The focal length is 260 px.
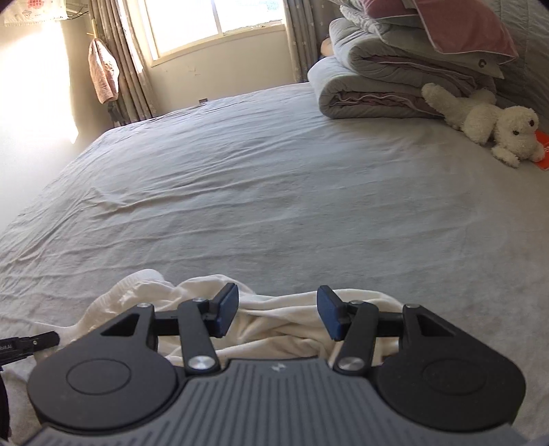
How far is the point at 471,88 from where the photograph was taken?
505 millimetres

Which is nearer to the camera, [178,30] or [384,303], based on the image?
[384,303]

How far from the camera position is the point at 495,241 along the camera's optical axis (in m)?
0.234

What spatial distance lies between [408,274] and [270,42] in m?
2.428

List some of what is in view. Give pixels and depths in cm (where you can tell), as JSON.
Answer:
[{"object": "white plush dog", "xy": [490, 123]}, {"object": "bed sheet", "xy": [274, 188], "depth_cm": 41.8}, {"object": "pink pillow", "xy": [463, 27]}]

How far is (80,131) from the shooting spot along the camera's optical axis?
1.712 meters

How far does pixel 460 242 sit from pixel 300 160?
0.324 metres

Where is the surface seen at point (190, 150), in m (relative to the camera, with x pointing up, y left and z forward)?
(0.219, 0.243, 0.668)

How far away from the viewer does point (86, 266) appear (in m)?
0.350

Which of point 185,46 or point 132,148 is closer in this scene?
point 132,148

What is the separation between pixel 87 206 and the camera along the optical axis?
0.547m

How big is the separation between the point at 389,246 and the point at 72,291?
0.468 metres

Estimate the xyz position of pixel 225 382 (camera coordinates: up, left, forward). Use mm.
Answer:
(-35, 12, 50)

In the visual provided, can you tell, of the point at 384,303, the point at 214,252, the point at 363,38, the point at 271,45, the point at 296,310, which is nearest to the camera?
the point at 384,303

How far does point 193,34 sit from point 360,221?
2.638 meters

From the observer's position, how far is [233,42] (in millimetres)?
1895

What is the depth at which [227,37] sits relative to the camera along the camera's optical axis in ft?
6.115

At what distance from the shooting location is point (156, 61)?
193.3 cm
